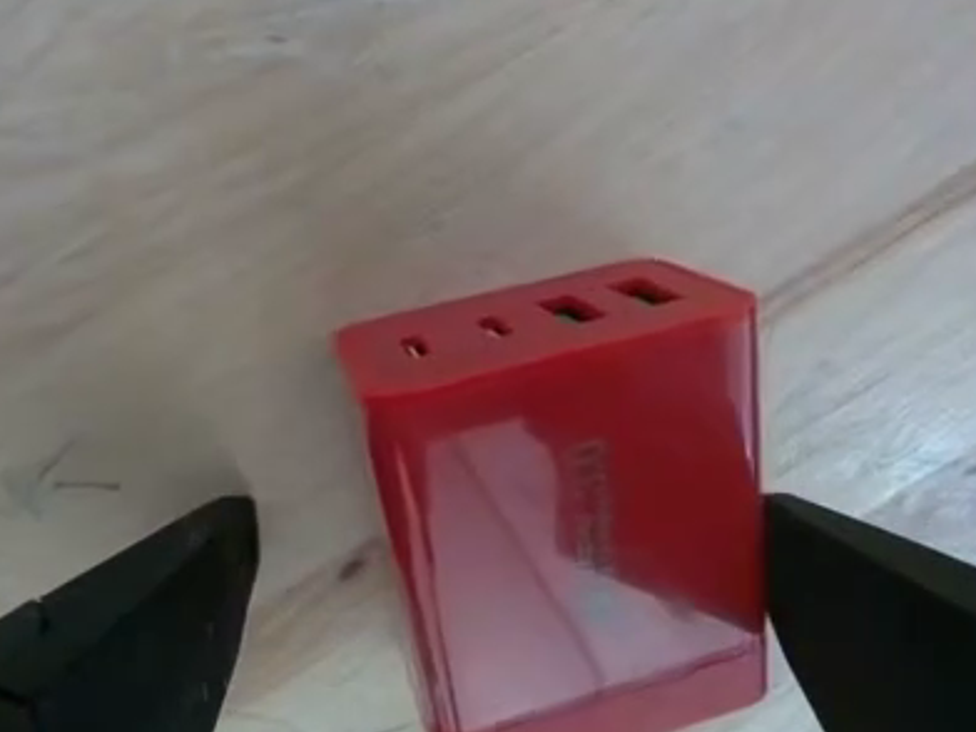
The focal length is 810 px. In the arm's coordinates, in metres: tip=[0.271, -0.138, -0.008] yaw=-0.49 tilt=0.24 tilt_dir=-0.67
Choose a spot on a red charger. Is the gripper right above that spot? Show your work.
Red charger: at (578, 551)
Where the gripper would land: (497, 522)
Error right in the image ≈ 0.002 m
Error up in the image ≈ 0.009 m (measured parallel to the ground, though from here the point appears below the landing spot)
Image right, in the arm's axes = (cos(yaw), sin(yaw)) = (cos(-0.49), sin(-0.49)) = (0.882, -0.471)
Image up, in the arm's axes = (-sin(yaw), cos(yaw)) = (0.471, 0.882)
Move = error right × image right + error up × image up = 0.002 × (0.882, -0.471) + 0.009 × (0.471, 0.882) = (0.006, 0.007) m
Goal = tip + move = (0.271, -0.138) + (0.006, 0.007) = (0.277, -0.131) m
Length of the move = √(0.006² + 0.007²) = 0.009 m
Lined up (within 0.02 m)? 0.009 < 0.02, so yes
